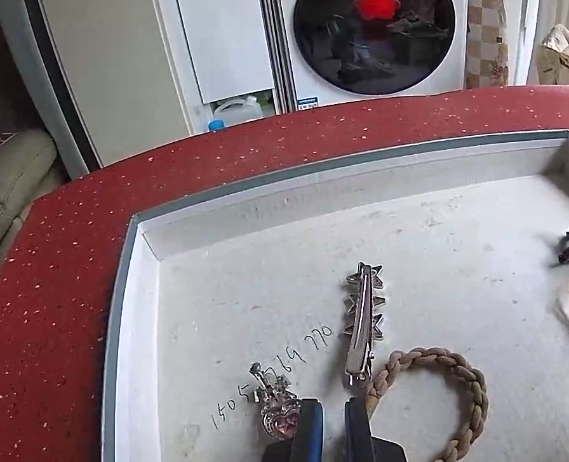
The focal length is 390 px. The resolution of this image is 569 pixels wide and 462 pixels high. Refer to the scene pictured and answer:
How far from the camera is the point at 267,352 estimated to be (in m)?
0.161

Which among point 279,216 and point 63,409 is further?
point 279,216

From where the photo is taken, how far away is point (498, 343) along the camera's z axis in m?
0.141

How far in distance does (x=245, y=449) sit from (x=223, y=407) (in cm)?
2.1

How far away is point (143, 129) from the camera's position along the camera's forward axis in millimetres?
909

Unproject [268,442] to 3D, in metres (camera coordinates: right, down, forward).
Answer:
(-0.007, 0.077, 0.130)

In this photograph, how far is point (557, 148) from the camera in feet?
0.722

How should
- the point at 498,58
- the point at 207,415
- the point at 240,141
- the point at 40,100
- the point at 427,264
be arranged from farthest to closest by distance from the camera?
the point at 498,58 → the point at 40,100 → the point at 240,141 → the point at 427,264 → the point at 207,415

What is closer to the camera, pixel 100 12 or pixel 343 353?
pixel 343 353

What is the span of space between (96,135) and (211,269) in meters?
0.858

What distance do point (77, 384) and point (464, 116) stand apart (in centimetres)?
35.4

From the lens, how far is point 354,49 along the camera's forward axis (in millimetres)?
1093

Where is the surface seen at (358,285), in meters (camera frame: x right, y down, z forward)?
(0.033, 0.024, 0.172)

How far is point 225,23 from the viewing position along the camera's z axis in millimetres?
1049

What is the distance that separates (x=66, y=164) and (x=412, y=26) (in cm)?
105.3

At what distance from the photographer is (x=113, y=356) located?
0.138 meters

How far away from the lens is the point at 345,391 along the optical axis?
5.50 inches

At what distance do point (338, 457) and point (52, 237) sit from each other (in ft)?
0.944

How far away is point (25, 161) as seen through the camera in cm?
74.3

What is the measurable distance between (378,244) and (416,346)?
6.5 cm

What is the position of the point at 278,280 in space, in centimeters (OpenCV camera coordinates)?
(-0.3, 2.4, 19.2)

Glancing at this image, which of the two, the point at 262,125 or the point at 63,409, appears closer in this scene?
the point at 63,409

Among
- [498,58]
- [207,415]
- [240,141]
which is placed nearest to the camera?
[207,415]
